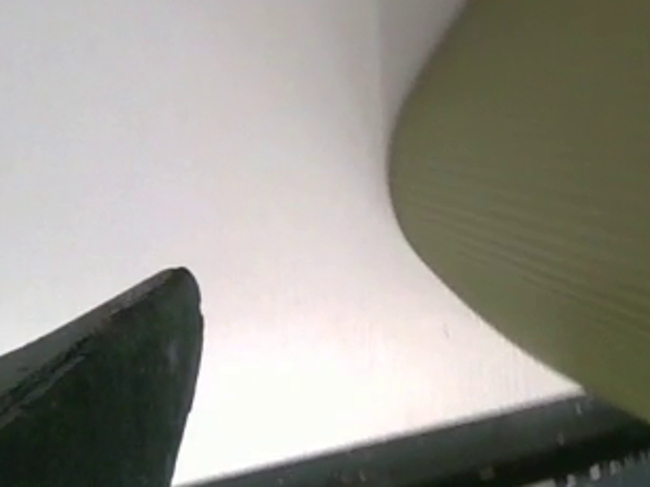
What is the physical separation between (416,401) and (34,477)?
0.29 m

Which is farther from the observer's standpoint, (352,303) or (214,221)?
(352,303)

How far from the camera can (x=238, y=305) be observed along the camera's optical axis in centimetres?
34.0

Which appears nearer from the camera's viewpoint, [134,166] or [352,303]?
[134,166]

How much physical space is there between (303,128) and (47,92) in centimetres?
8.7

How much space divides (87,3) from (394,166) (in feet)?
0.40

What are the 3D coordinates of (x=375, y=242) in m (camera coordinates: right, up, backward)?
(0.021, 0.001, -0.359)

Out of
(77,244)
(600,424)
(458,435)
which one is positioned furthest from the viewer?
(600,424)

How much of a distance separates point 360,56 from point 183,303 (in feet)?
0.71

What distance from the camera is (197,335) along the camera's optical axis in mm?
154

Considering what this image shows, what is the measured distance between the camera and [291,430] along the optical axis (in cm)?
35.8

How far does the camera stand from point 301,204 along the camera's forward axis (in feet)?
1.13

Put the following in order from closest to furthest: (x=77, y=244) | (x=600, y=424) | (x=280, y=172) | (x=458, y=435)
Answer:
1. (x=77, y=244)
2. (x=280, y=172)
3. (x=458, y=435)
4. (x=600, y=424)

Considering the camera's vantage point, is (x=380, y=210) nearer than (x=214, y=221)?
No

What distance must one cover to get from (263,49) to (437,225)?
0.09 metres

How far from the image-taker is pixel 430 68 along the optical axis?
344mm

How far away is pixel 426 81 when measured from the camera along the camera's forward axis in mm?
338

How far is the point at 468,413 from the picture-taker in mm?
393

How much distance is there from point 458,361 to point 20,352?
11.41 inches

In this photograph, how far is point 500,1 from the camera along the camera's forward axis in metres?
0.32

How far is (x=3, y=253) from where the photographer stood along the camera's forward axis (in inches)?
11.98

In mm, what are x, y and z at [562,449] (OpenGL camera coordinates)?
(113, -98, -427)

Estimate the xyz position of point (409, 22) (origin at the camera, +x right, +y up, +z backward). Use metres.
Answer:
(0.033, 0.086, -0.349)
